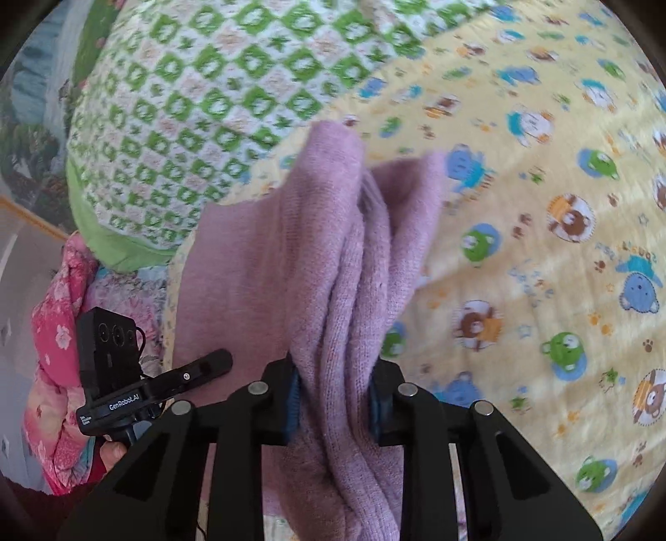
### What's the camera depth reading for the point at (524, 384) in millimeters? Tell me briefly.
96 millimeters from the camera.

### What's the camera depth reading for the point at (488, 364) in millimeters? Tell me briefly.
117 millimeters from the camera.

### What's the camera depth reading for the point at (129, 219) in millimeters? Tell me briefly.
437 millimeters from the camera.

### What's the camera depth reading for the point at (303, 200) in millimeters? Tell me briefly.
122 millimeters from the camera.

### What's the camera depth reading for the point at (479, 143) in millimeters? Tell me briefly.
139 millimeters from the camera.

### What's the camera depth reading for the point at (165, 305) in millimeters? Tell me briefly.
580 millimeters from the camera.

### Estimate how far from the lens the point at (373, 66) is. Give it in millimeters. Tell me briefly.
Close to 231 millimeters.

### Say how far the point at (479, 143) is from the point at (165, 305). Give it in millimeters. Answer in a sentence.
It's about 721 millimeters.

